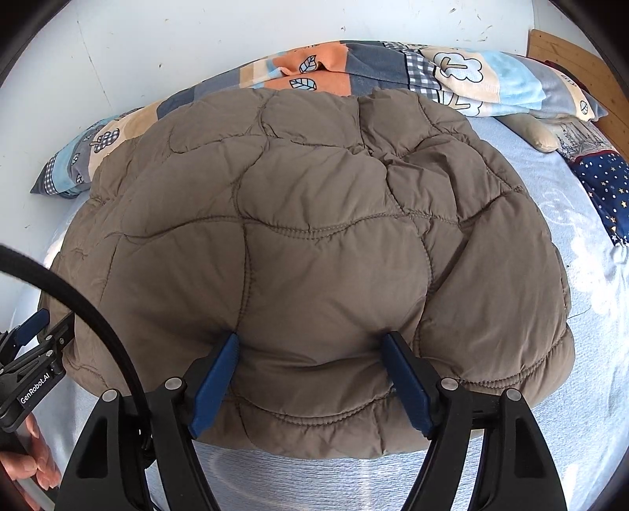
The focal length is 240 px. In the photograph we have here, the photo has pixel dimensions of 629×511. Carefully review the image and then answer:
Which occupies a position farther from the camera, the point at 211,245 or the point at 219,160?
the point at 219,160

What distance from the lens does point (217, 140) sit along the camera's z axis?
0.158 meters

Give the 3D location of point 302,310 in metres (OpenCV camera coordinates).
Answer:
(-0.003, 0.017, 0.101)

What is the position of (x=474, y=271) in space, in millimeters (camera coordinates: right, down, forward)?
(90, 1, 109)

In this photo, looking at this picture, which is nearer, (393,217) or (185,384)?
(185,384)

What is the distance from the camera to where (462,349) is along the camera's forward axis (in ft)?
0.311

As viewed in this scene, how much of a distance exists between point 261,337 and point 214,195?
82 mm

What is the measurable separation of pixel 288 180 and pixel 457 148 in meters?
0.141

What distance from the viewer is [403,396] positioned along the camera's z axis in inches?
3.07

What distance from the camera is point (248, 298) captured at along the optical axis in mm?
107

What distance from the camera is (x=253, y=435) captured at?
0.093 metres

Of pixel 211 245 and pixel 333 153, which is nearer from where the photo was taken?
pixel 211 245

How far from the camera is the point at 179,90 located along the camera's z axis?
2.198ft

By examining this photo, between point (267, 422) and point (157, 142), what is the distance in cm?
23.6

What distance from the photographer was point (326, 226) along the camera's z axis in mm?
112

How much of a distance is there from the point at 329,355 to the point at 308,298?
0.027 m

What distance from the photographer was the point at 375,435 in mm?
88
